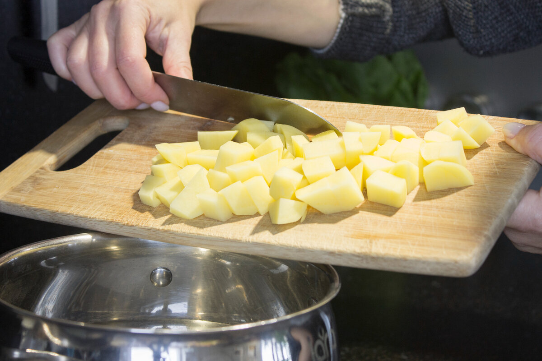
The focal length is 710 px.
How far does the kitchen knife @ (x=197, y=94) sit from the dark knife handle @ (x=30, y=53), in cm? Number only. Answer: 14.8
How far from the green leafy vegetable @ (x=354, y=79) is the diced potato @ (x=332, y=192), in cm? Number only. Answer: 38.7
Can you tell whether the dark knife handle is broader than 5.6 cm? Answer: No.
